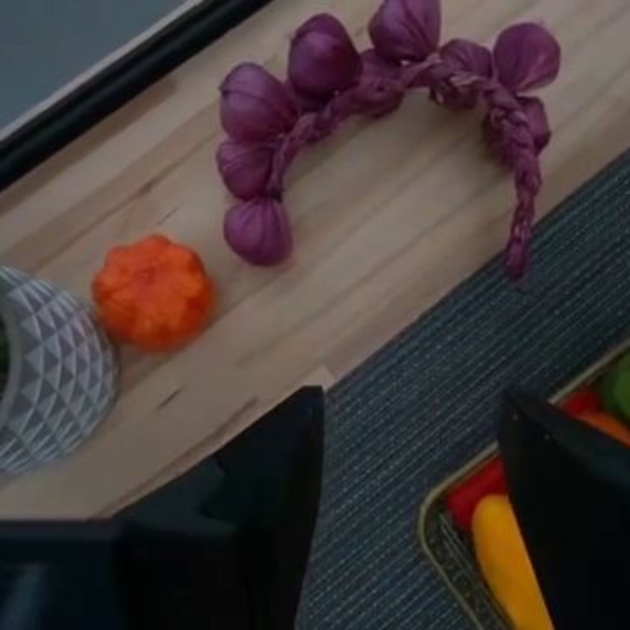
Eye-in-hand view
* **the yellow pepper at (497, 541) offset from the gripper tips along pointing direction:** 7 inches
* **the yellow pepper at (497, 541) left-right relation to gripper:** right
